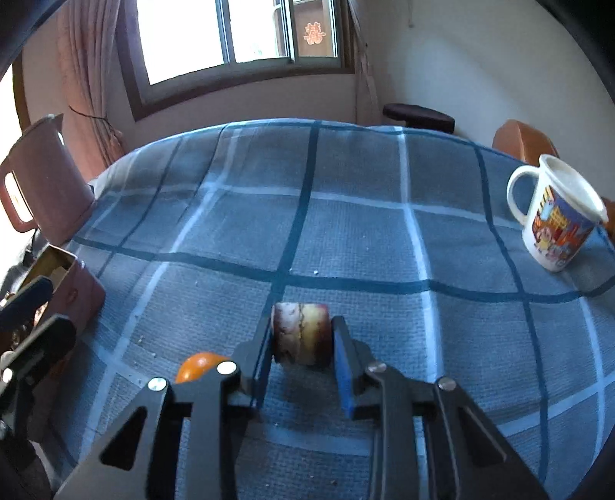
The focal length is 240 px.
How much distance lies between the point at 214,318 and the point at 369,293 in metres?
0.105

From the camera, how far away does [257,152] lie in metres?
0.258

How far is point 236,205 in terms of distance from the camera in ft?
0.745

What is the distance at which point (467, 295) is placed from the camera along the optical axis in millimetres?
140

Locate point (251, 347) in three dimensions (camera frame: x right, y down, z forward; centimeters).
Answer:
(-2.0, 3.4, 9.1)

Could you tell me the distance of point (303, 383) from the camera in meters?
0.116

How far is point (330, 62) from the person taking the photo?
1.435m

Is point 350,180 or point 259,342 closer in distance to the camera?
point 259,342

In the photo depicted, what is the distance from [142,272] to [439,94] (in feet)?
8.075

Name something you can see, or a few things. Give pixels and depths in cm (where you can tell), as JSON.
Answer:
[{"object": "loose orange", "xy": [200, 365]}, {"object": "mottled fruit", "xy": [302, 333], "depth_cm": 10.6}]

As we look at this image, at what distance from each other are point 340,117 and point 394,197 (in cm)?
203.0

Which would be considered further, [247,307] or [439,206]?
[439,206]

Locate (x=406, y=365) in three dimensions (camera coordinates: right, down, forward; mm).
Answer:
(59, 57, 113)

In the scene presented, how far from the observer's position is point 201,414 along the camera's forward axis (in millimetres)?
53

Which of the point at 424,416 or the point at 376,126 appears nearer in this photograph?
the point at 424,416

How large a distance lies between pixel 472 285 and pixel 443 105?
2.329m

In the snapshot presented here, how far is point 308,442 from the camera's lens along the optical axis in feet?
0.303

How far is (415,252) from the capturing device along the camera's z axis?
169 mm
